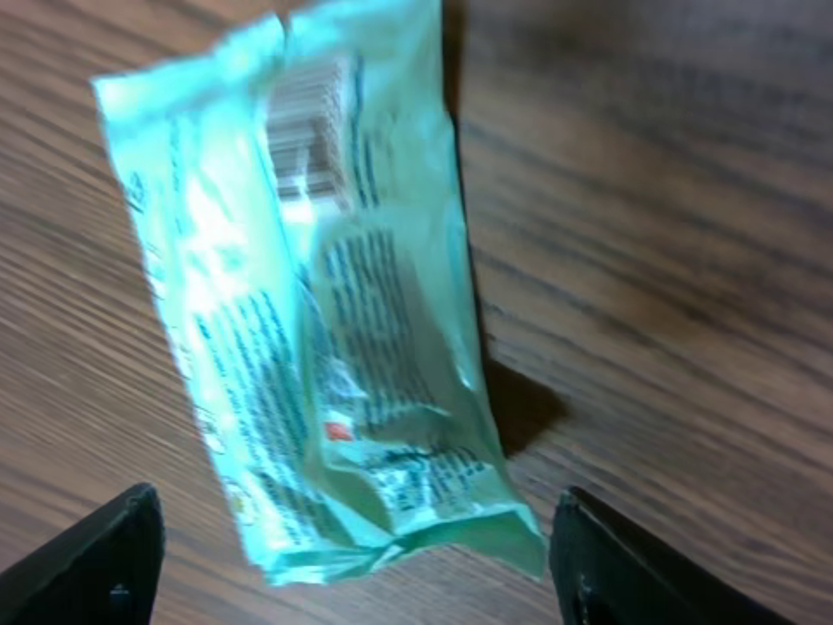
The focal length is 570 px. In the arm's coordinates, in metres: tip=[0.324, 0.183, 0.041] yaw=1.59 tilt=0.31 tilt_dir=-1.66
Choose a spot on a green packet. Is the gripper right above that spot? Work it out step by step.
Green packet: pixel (280, 138)
Spot straight below the gripper: (384, 448)
Gap right in the picture ≈ -0.021 m
Gap up in the picture ≈ 0.058 m
Picture right, in the arm's axes = (cos(yaw), sin(yaw)) = (cos(1.59), sin(1.59)) = (-0.019, 1.000)
Picture up, in the arm's axes = (-sin(yaw), cos(yaw)) = (-1.000, -0.019)
Move = gap right · picture right + gap up · picture up = -0.021 · (-0.019, 1.000) + 0.058 · (-1.000, -0.019) = (-0.058, -0.022) m
Target = tip + move = (0.324, 0.183) + (-0.058, -0.022) = (0.266, 0.161) m
Length of the move = √((-0.058)² + (-0.022)²) = 0.062 m
Lined up (within 0.02 m)? 0.062 ≥ 0.02, so no
